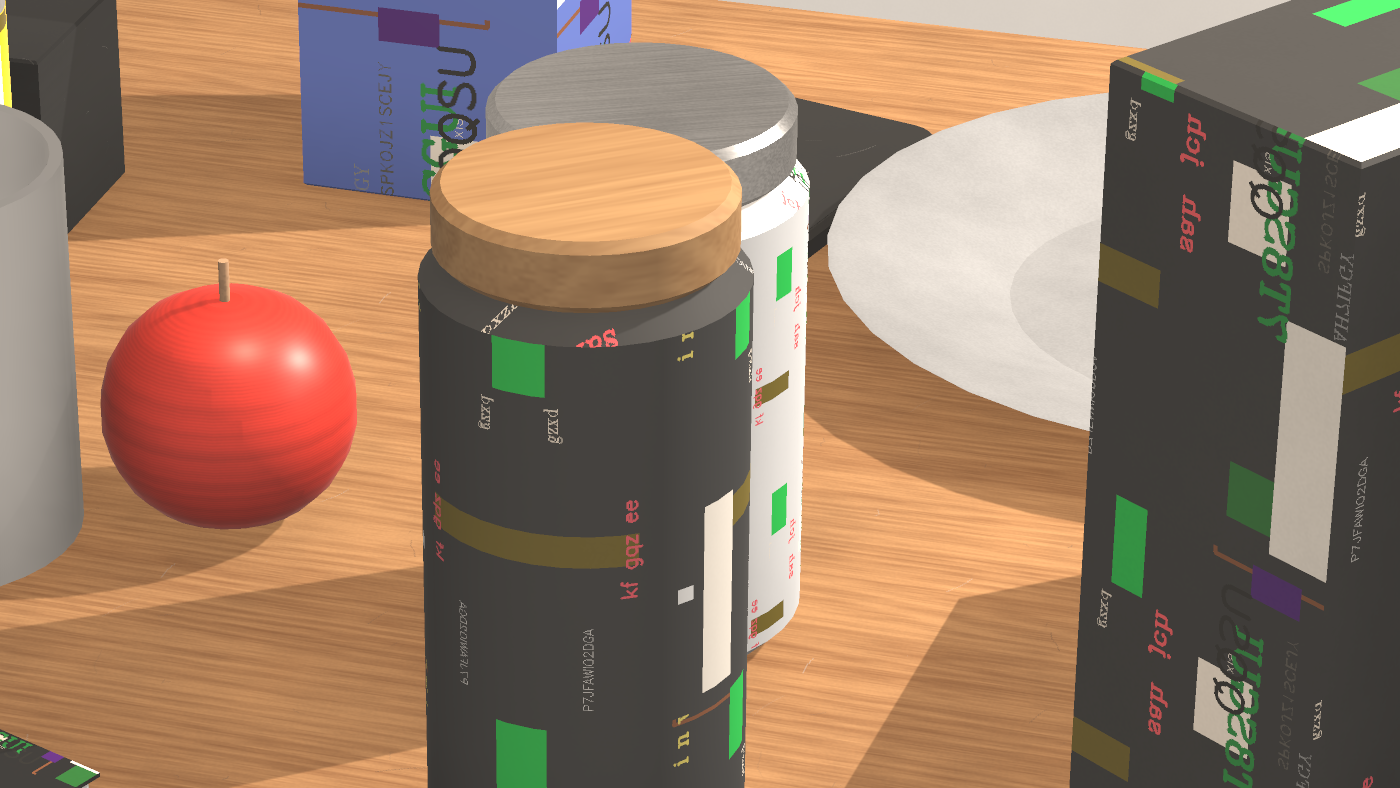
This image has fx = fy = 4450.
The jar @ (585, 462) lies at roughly 856 millimetres from the camera.
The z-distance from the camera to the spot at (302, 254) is 1195 millimetres.
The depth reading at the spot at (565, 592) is 870 millimetres.
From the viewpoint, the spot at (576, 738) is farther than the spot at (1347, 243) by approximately 146 millimetres.
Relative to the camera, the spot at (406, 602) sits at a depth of 1026 millimetres.
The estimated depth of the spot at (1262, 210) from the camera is 752 millimetres.
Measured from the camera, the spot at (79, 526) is 1054 millimetres away.
